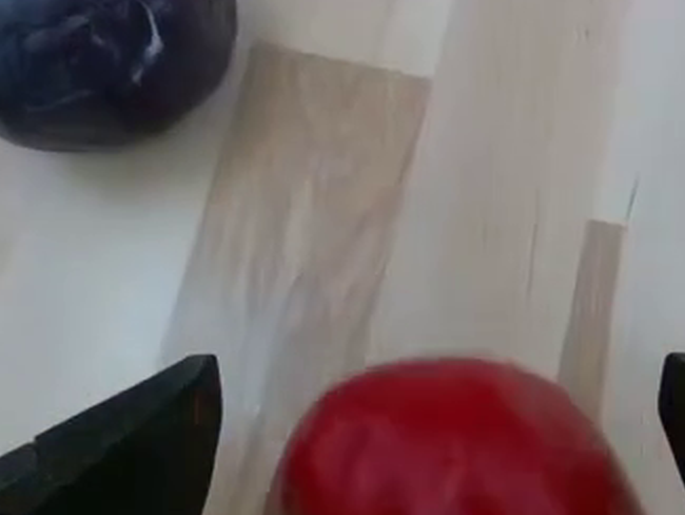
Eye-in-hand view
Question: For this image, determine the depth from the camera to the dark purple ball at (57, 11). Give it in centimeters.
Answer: Estimated at 12.6 centimeters.

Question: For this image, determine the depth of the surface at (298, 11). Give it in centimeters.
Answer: Estimated at 17.4 centimeters.

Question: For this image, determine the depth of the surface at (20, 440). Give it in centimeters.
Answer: Estimated at 15.8 centimeters.

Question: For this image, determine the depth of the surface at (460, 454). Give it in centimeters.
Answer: Estimated at 9.8 centimeters.

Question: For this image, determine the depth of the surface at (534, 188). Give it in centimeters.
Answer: Estimated at 16.1 centimeters.

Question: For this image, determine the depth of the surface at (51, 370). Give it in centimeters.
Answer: Estimated at 16.1 centimeters.

